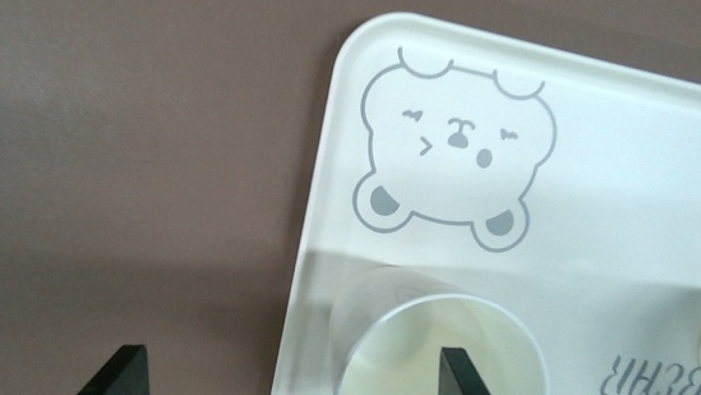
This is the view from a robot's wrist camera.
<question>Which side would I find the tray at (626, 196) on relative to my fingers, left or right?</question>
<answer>right</answer>
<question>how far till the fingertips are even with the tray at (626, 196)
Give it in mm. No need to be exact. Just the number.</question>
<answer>102</answer>
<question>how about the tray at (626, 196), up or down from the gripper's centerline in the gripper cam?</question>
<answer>up</answer>
